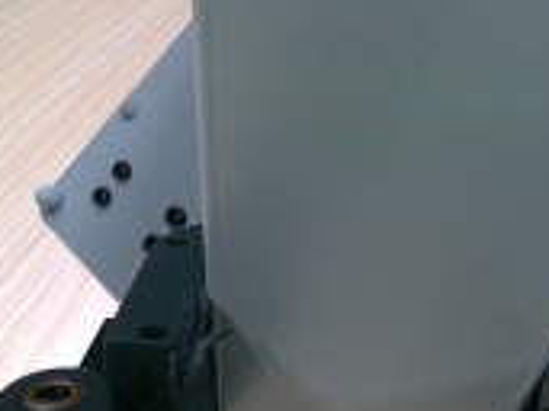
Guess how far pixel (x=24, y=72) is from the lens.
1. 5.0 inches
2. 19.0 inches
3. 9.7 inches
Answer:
2
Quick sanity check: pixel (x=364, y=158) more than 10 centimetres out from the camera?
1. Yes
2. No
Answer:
2
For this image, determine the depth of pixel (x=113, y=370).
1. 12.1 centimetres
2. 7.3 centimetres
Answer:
2
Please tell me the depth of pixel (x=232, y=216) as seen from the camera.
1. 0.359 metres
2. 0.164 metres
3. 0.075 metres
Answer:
3
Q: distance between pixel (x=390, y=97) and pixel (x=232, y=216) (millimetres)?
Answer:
22 millimetres.
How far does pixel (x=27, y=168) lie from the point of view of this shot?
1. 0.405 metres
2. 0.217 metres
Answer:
1
